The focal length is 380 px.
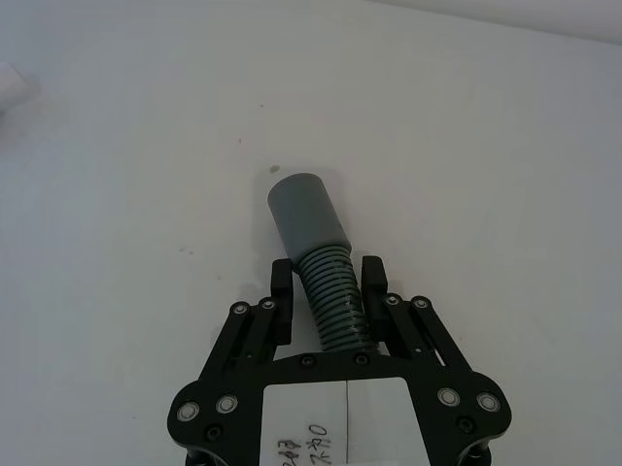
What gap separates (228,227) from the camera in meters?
0.183

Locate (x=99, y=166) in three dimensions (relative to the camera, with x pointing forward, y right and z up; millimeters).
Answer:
(202, -114, 35)

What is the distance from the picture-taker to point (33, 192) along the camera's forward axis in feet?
0.645

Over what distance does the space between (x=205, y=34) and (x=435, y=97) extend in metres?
0.151

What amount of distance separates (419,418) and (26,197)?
0.693ft

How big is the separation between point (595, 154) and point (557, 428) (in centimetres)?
13.4

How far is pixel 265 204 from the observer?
18.8 centimetres

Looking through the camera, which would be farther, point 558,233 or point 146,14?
point 146,14

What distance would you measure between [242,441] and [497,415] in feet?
0.224

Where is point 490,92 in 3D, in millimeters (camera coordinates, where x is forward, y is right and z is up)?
(213, 99, 79)

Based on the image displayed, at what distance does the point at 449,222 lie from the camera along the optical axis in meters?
0.179

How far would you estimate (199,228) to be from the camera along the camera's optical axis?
184mm

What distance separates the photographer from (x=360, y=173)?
0.634ft

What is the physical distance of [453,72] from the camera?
0.221 meters

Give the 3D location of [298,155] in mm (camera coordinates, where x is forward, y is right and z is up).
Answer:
(200, -7, 40)

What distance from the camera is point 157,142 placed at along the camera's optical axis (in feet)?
0.681

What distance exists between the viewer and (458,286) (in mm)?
166

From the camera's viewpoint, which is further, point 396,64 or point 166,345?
point 396,64

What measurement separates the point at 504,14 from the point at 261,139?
0.588 ft

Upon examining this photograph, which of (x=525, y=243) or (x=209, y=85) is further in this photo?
(x=209, y=85)

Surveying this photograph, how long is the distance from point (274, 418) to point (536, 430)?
4.15 inches
